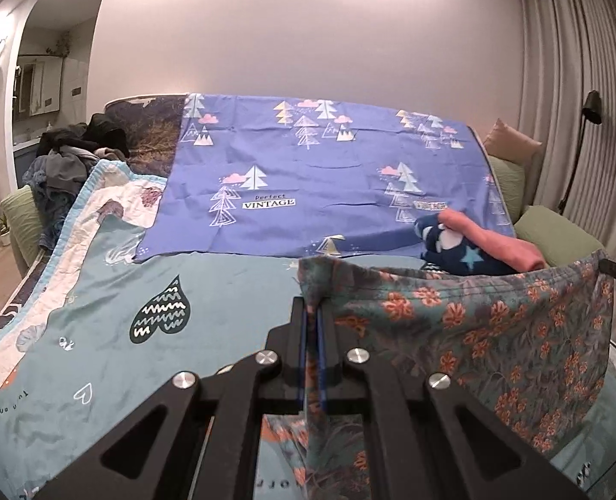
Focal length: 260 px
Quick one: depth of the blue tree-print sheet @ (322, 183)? It's roughly 900 mm from the lens.
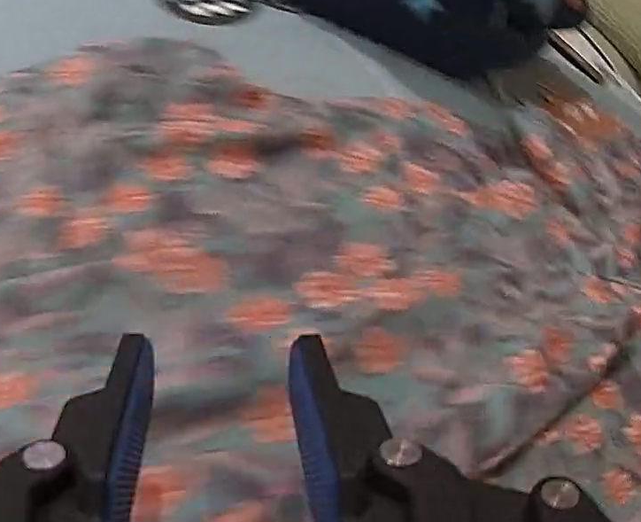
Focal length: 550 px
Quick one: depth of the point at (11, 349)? It's roughly 149 mm from the lens.
